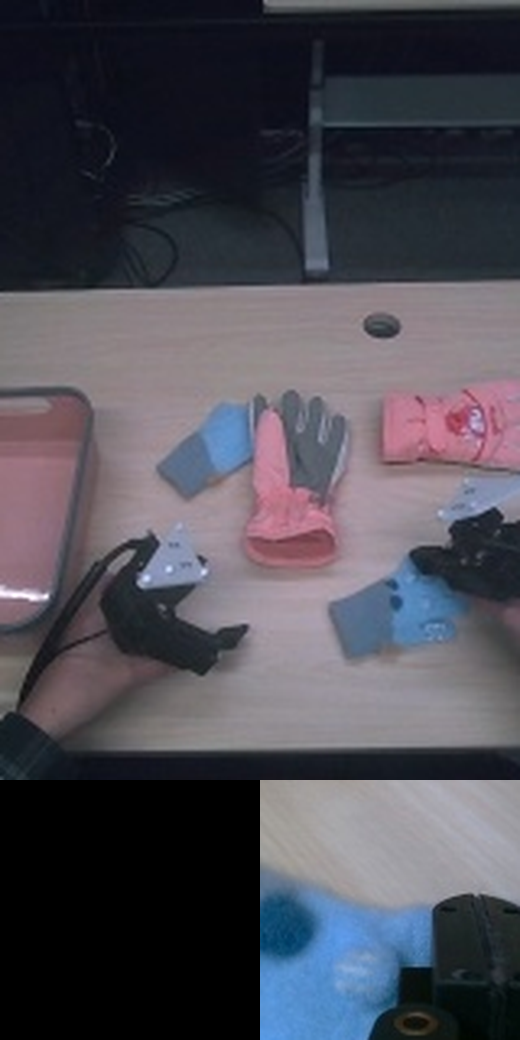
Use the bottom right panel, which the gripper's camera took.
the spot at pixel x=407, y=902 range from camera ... 5 in
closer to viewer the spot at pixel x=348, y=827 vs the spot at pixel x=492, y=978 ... the spot at pixel x=492, y=978
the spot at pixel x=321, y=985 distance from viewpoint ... 4 in
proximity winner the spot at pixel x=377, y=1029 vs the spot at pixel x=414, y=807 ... the spot at pixel x=377, y=1029
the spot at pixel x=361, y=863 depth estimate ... 5 in
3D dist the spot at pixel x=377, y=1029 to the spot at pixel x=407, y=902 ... 2 in
